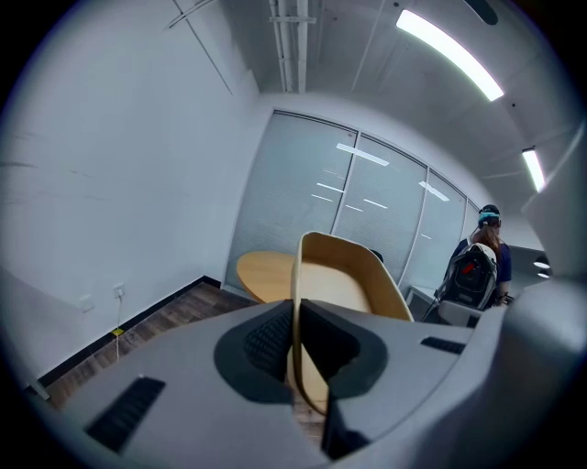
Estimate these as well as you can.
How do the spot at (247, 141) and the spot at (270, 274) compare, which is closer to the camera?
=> spot at (270, 274)
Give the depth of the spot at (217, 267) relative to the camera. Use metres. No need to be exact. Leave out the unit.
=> 1.6
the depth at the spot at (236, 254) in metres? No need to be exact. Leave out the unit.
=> 1.6
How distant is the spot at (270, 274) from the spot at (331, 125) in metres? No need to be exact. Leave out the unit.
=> 1.7
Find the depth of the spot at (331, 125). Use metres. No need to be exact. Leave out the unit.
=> 1.3
